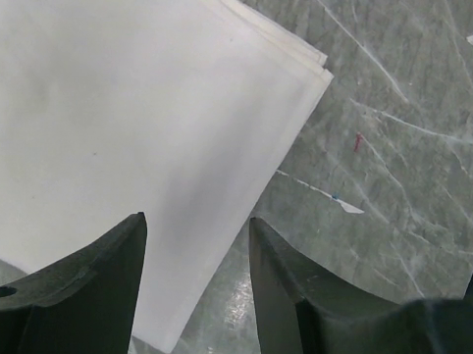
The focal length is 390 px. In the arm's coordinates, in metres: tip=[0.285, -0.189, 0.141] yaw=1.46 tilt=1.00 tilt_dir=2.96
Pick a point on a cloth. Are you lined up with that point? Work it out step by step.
Cloth: at (98, 87)
Spot straight below the gripper: (186, 225)
Error right in the picture ≈ -0.065 m
Error up in the picture ≈ 0.098 m
Picture right, in the arm's axes = (cos(yaw), sin(yaw)) = (cos(1.46), sin(1.46)) = (0.111, 0.994)
Picture up, in the arm's axes = (-sin(yaw), cos(yaw)) = (-0.994, 0.111)
Move = error right × picture right + error up × picture up = -0.065 × (0.111, 0.994) + 0.098 × (-0.994, 0.111) = (-0.105, -0.054) m
Goal = tip + move = (0.285, -0.189) + (-0.105, -0.054) = (0.180, -0.243) m
Distance to move = √((-0.105)² + (-0.054)²) = 0.118 m
Lined up (within 0.02 m)? 0.118 ≥ 0.02, so no
